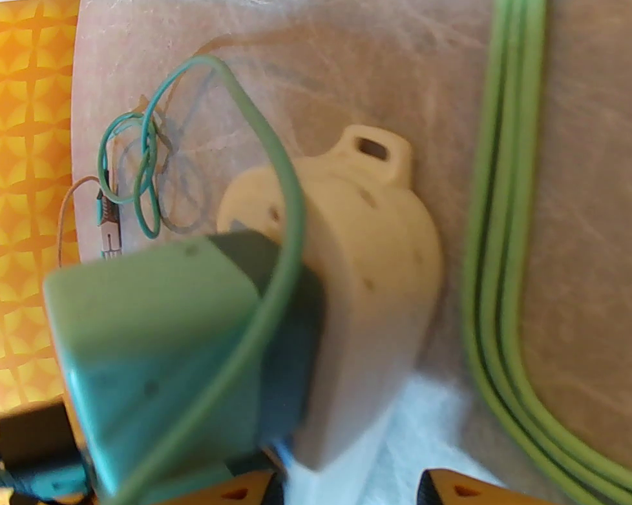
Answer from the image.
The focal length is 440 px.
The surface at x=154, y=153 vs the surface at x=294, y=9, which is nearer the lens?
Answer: surface at x=294, y=9
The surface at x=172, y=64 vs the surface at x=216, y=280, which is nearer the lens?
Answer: surface at x=216, y=280
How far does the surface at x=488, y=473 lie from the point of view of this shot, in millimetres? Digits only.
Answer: 90
